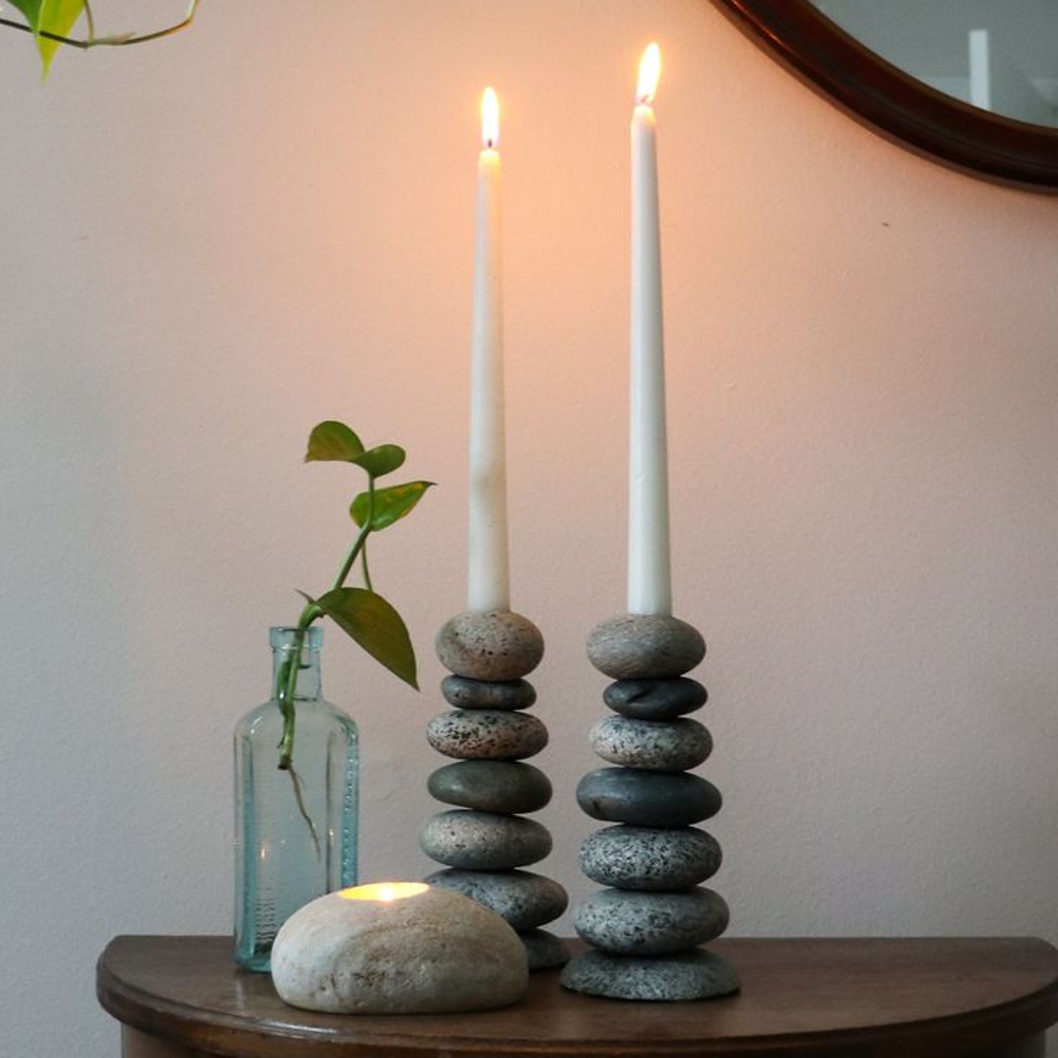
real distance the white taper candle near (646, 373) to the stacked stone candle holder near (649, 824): 230 mm.
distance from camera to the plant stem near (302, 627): 1187 mm.
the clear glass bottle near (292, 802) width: 63 mm.
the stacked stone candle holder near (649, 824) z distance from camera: 1102 mm.
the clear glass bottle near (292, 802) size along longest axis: 183 mm.
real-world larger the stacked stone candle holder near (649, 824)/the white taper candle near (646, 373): The white taper candle.
